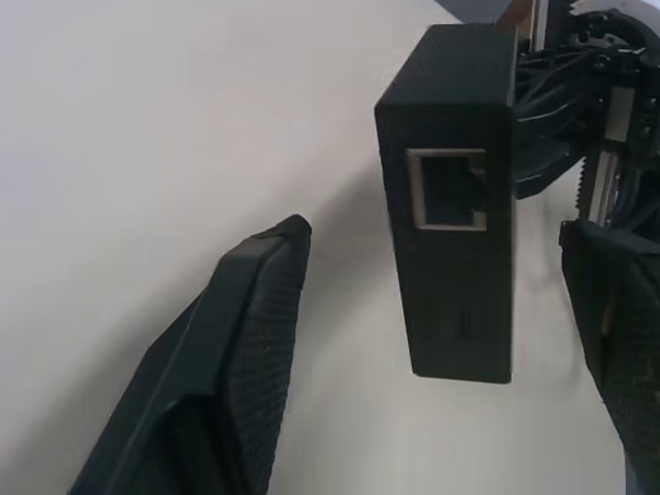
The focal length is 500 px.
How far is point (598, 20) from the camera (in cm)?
15.7
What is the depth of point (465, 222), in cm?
8.5
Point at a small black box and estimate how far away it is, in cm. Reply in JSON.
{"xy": [445, 114], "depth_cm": 8.1}
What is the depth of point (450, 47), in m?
0.106
